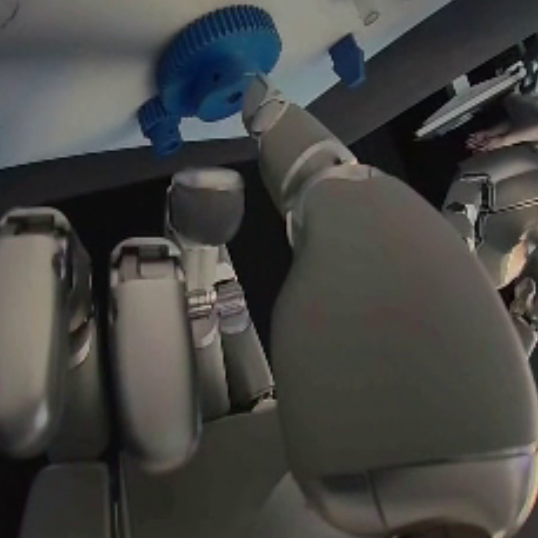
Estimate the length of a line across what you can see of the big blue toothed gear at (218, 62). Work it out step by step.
Real size ≈ 7.6 cm
Opposite edges: (146, 135), (266, 15)
Size in the image = √((266 - 146)² + (135 - 15)²) = 170 px
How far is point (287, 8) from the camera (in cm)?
13.5
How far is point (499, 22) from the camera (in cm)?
29.6
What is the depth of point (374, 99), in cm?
39.8
